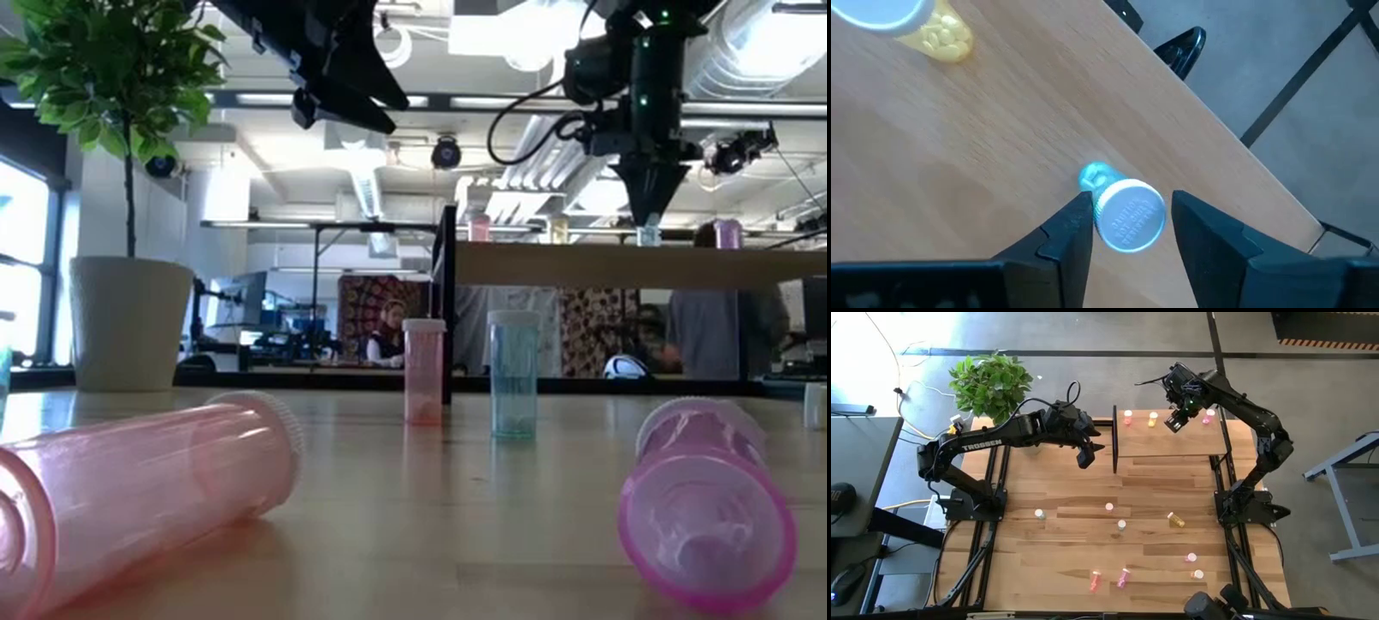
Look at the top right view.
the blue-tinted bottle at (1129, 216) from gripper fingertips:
0.016 m
